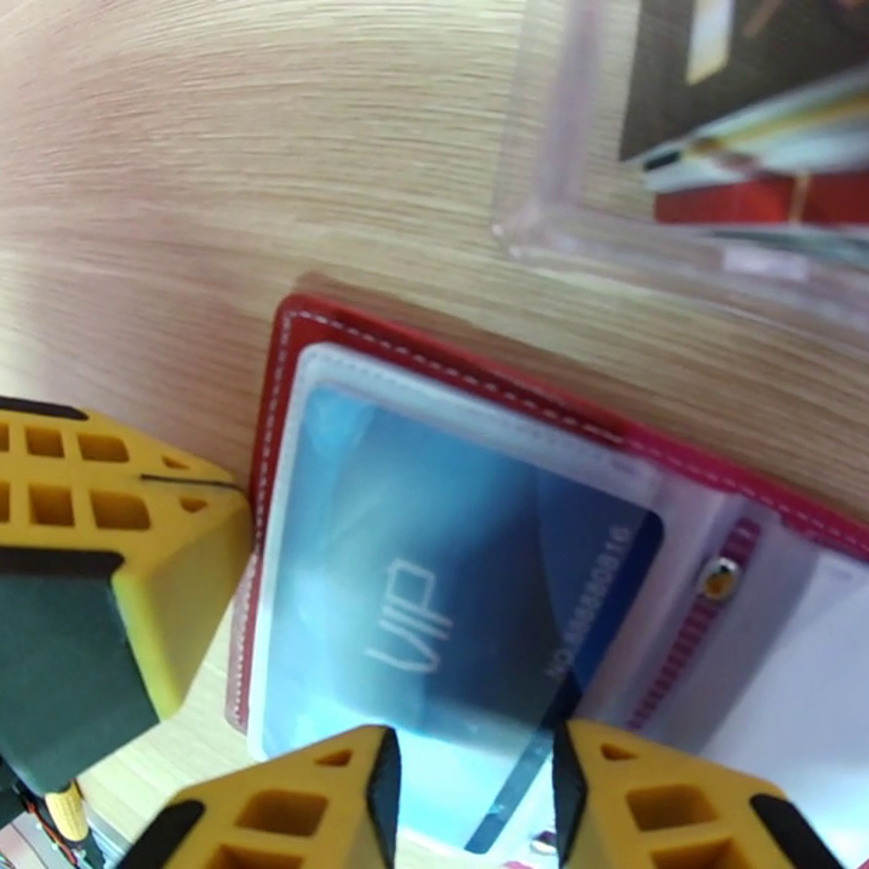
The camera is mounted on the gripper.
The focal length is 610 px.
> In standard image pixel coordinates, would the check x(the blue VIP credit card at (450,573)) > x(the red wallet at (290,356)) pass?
yes
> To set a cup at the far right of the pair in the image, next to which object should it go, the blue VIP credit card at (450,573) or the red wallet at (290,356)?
the blue VIP credit card
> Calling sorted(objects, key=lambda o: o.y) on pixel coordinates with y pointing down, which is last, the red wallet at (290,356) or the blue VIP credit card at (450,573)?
the blue VIP credit card
